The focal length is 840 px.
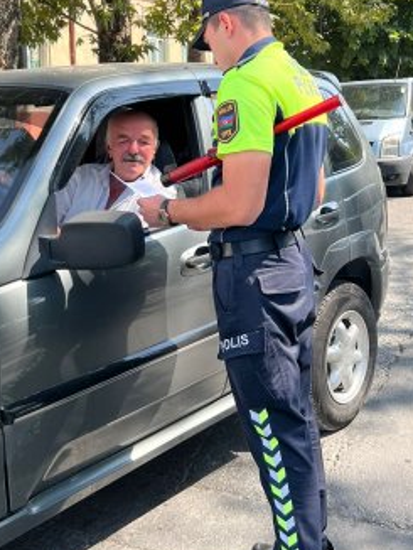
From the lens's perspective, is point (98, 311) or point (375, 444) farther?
point (375, 444)

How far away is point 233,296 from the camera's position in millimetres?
2542

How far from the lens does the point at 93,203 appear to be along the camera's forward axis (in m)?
3.13

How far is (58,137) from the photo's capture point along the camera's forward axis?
2801 mm

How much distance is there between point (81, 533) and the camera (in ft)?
11.1

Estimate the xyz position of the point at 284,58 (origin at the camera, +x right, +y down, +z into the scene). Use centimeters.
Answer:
(24, -65, 251)

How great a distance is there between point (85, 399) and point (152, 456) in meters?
0.48

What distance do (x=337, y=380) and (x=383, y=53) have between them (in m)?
21.2

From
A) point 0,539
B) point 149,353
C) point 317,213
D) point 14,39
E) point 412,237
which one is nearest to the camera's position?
point 0,539

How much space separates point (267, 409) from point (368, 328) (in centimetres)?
184

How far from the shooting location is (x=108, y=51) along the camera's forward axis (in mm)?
10217

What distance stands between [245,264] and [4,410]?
0.83 m

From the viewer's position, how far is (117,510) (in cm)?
356

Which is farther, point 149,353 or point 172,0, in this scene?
point 172,0

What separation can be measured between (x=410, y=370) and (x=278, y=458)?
279cm

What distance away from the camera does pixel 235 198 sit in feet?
7.84

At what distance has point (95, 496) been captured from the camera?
3.66 meters

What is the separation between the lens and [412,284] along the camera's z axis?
754cm

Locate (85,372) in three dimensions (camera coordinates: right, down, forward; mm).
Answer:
(-398, 316, 2778)

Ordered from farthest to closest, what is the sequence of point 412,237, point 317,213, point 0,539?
point 412,237
point 317,213
point 0,539

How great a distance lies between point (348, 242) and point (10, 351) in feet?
6.73

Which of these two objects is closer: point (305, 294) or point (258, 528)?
point (305, 294)

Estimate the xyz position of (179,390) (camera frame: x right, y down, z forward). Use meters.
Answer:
(-0.11, 0.44, 3.26)
